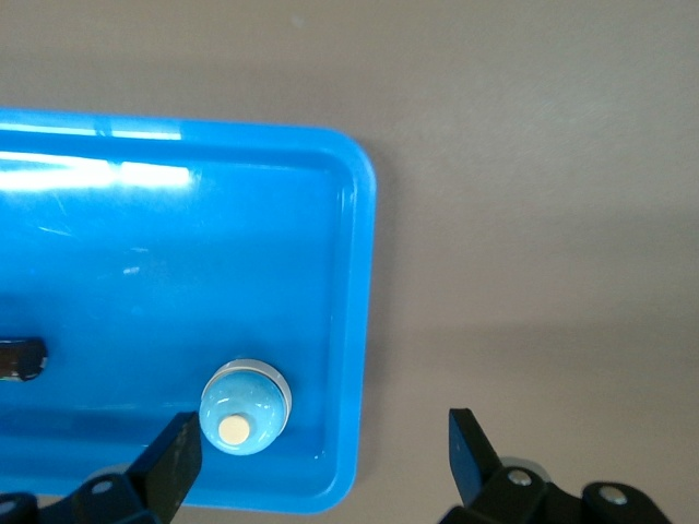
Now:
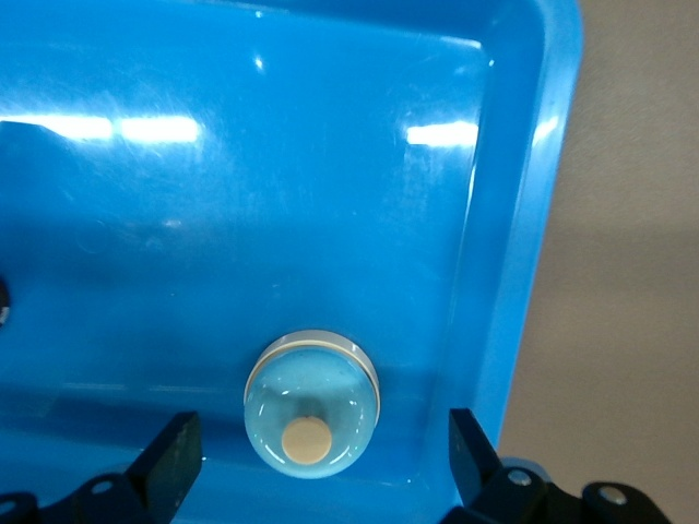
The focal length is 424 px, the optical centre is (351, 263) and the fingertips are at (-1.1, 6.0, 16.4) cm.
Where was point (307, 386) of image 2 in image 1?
[235, 395]
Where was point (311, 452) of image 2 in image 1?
[238, 437]
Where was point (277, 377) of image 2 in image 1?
[219, 390]
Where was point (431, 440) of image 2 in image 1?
[330, 427]
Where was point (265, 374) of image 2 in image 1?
[211, 389]
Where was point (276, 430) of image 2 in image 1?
[216, 424]
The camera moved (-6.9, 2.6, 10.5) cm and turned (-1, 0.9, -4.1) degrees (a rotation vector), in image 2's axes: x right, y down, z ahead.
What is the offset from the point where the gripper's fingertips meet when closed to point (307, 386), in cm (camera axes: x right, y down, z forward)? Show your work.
Same point in image 1: (235, 395)
Lens distortion: small
Without the rotation = (235, 395) rotated by (1, -0.9, 4.1) degrees = (220, 379)
Parallax in x = 220 - 307 = -87 px
Pixels from centre = 220 - 351 = -131 px
Depth = (focal length × move right - pixels from centre × move ahead) / parallax = (424 × (-6.9) - (-131) × 10.5) / (-87) = (-2925.6 - (-1375.5)) / (-87) = -1550.1 / (-87) = 17.8 cm
Right of the camera = (x - centre x) × depth / focal length = (307 - 351) × 17.8 / 424 = -1.8 cm
Down from the camera = (y - centre y) × depth / focal length = (386 - 263) × 17.8 / 424 = 5.2 cm
Offset = (right, down, depth) - fingertips = (-1.8, 5.2, 17.8) - (-1.1, 6.0, 16.4) = (-0.7, -0.8, 1.4) cm
Would the fingertips close on that exact spot? no
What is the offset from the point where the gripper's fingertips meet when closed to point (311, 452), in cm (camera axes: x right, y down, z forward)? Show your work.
Same point in image 1: (238, 437)
Lens distortion: small
Without the rotation = (238, 437) rotated by (1, -0.9, 4.1) degrees = (220, 420)
Parallax in x = 220 - 311 = -91 px
Pixels from centre = 220 - 351 = -131 px
Depth = (focal length × move right - pixels from centre × move ahead) / parallax = (424 × (-6.9) - (-131) × 10.5) / (-91) = (-2925.6 - (-1375.5)) / (-91) = -1550.1 / (-91) = 17.0 cm
Right of the camera = (x - centre x) × depth / focal length = (311 - 351) × 17.0 / 424 = -1.6 cm
Down from the camera = (y - centre y) × depth / focal length = (452 - 263) × 17.0 / 424 = 7.6 cm
Offset = (right, down, depth) - fingertips = (-1.6, 7.6, 17.0) - (-1.1, 6.0, 16.4) = (-0.5, 1.6, 0.6) cm
Would the fingertips close on that exact spot? maybe
